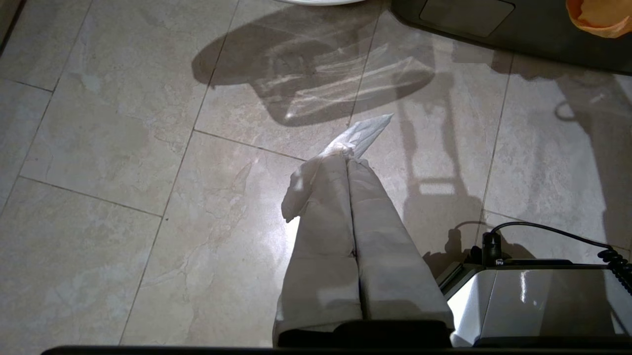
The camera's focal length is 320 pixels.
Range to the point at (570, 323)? 44.1 cm.
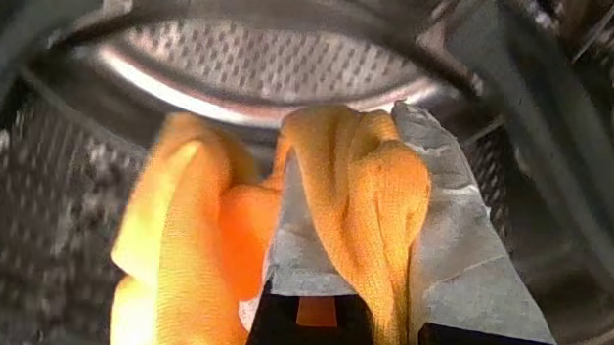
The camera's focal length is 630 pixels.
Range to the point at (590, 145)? 45.4 cm.
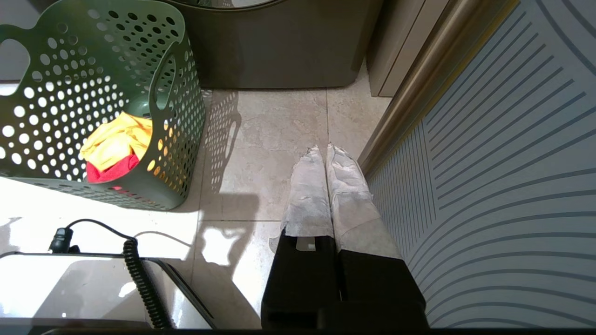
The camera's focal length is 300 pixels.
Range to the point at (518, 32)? 21.6 cm.
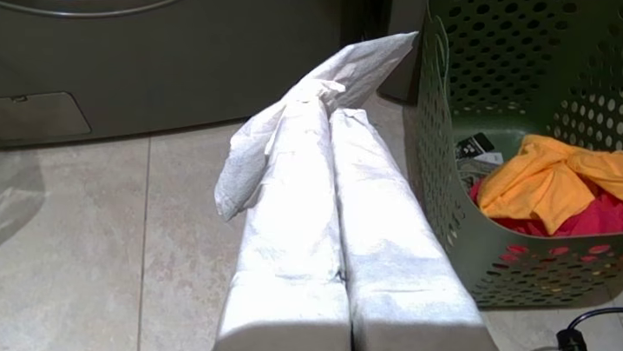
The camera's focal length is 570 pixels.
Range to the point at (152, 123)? 94.9 cm.
